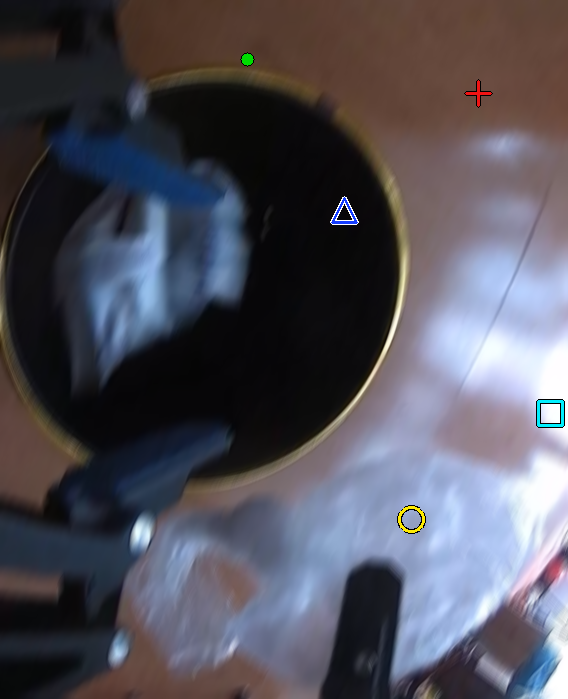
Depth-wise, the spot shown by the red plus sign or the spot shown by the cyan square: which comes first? The spot shown by the red plus sign
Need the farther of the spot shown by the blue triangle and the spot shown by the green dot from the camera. The spot shown by the green dot
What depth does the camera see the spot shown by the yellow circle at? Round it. Around 13cm
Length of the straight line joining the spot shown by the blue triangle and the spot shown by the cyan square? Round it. Around 113cm
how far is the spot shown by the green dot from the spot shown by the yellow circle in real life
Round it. Around 47cm
